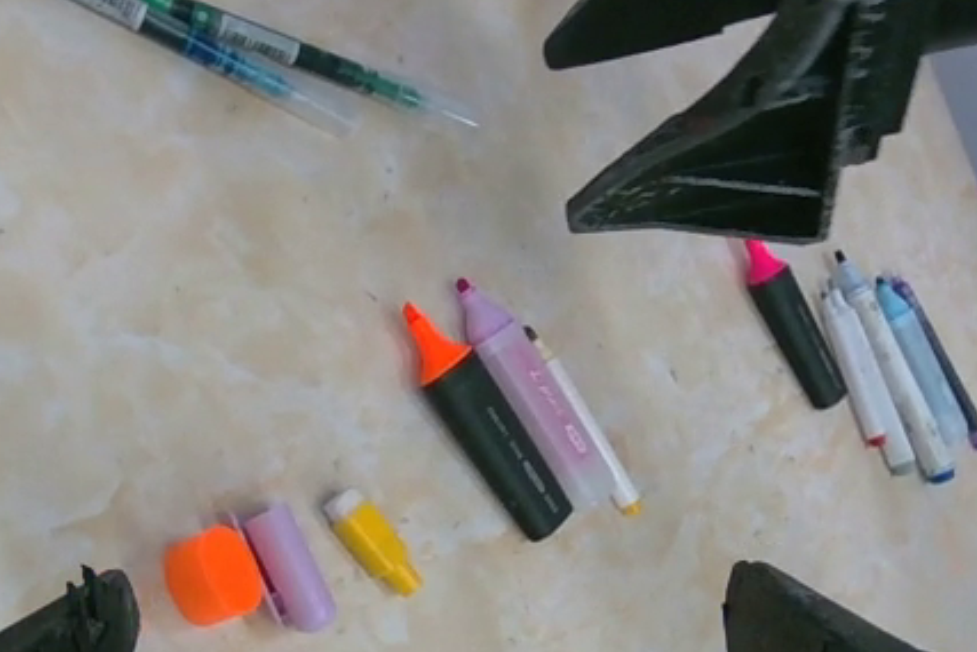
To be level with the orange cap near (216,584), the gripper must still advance 3 inches.
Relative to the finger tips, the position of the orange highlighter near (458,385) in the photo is higher.
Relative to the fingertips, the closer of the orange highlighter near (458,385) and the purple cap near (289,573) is the purple cap.
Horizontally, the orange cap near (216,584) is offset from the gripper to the left.
